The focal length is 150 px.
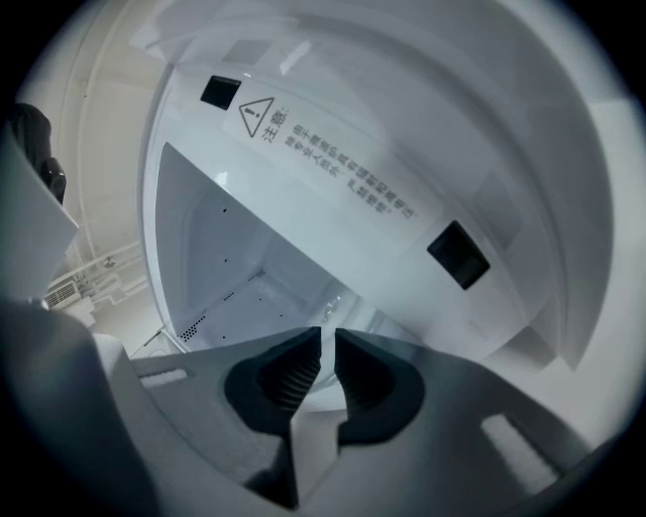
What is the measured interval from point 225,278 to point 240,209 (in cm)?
13.8

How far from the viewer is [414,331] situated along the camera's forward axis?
4.9 centimetres

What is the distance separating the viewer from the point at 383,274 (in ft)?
0.14

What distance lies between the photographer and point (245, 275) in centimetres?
31.4

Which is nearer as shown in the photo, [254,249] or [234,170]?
[234,170]

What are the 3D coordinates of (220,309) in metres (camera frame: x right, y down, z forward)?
(-0.201, 0.103, 0.246)

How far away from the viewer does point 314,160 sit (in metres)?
0.04

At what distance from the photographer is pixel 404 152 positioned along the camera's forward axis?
0.03 metres

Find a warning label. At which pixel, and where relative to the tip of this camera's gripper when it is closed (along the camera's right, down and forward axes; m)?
[323, 157], offset (0.006, -0.079, -0.070)

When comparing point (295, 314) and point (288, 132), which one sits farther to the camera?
point (295, 314)

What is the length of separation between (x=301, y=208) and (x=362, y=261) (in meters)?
0.02

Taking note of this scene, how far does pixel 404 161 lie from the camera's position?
3.2 cm

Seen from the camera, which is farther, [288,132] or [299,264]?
[299,264]

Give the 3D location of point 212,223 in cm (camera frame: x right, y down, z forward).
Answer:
(-12.4, -3.4, 14.2)

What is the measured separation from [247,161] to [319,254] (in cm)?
3.8

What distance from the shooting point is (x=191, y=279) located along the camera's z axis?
14.6 centimetres

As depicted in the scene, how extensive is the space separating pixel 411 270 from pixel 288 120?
0.182 feet

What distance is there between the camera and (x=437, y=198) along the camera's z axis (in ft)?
0.11
